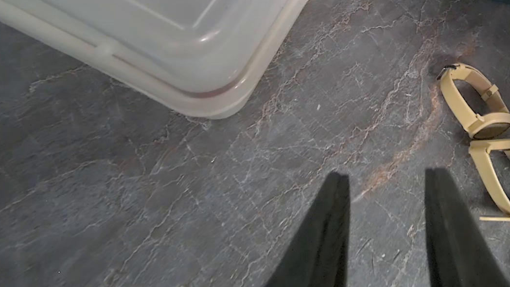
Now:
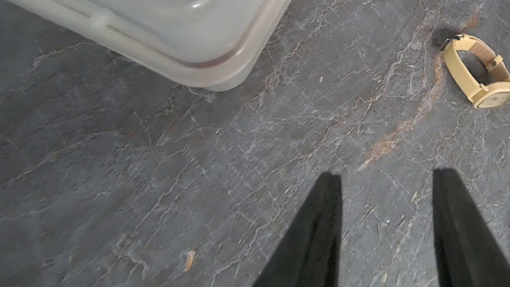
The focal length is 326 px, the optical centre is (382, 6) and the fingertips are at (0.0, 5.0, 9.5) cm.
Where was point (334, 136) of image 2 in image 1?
[330, 166]
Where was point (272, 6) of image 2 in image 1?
[274, 35]
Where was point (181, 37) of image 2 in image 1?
[187, 69]
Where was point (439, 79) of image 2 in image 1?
[435, 108]
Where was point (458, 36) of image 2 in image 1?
[454, 65]
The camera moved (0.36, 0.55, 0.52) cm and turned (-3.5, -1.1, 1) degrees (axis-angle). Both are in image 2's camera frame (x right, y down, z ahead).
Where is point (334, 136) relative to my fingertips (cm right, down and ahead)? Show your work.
Match in image 1: (330, 166)
Lens distortion: small
Without the rotation = (330, 166) rotated by (3.5, 1.1, -1) degrees = (340, 142)
Parallax in x = 340 - 334 = 6 px, too small to triangulate
Depth ≈ 23.3 cm
Right of the camera ≈ -3.5 cm
Down from the camera ≈ 8.7 cm
Offset = (right, down, depth) - fingertips = (-3.5, 8.7, 23.3) - (0.0, 5.0, 9.5) = (-3.5, 3.7, 13.8) cm
Between the fingers? no
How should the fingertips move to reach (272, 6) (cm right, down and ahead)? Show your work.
Match in image 1: (274, 35)
Lens distortion: small, but non-square pixels can throw off triangulation
Depth ≈ 17.4 cm
Right of the camera = (x - centre x) · depth / focal length = (272 - 382) · 17.4 / 326 = -5.9 cm
Down from the camera = (y - centre y) · depth / focal length = (6 - 6) · 17.4 / 326 = 0.0 cm
Offset = (right, down, depth) - fingertips = (-5.9, 0.0, 17.4) - (0.0, 5.0, 9.5) = (-5.9, -5.0, 7.9) cm
Between the fingers? no
